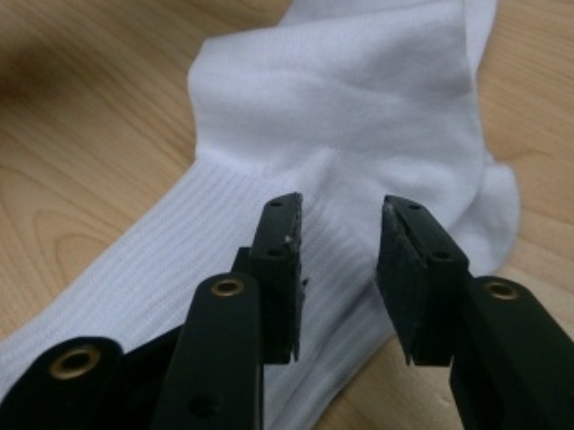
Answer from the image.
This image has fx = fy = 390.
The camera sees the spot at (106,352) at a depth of 0.059 meters.
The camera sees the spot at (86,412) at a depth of 0.050 meters.
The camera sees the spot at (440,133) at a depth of 0.119 meters.
